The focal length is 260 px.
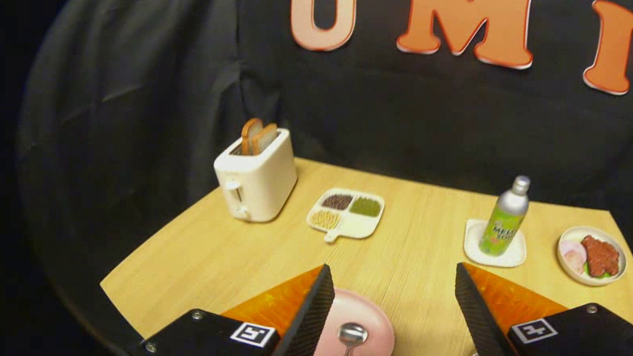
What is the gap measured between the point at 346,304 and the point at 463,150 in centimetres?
55.1

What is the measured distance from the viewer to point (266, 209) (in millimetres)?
583

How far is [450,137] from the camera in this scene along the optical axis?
637 millimetres

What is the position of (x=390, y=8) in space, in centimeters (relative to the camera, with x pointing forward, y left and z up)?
(53.1, -15.7, 51.1)

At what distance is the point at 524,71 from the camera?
426mm

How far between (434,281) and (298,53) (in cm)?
82.0

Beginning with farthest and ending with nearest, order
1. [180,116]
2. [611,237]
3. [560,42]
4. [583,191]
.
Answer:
1. [180,116]
2. [583,191]
3. [560,42]
4. [611,237]

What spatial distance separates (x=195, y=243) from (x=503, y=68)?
2.883ft

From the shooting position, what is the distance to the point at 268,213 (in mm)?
592

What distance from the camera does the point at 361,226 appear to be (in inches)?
21.44

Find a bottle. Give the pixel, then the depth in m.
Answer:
(504,217), 0.346 m

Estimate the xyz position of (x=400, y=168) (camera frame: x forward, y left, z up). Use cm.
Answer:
(78.3, -25.9, 3.2)

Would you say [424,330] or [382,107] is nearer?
[424,330]

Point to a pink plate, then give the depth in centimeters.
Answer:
[374,334], 32.0 centimeters

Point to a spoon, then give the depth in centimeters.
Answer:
[346,351], 30.4 centimeters

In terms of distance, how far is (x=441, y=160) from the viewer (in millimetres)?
689

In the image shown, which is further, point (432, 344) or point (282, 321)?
point (432, 344)

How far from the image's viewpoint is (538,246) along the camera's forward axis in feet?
1.245

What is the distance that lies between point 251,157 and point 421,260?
42.2 cm

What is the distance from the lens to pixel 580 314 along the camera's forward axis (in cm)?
4.3

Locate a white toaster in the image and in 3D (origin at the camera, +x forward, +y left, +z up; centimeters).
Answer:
[257, 176], at (53.5, 12.4, 0.3)
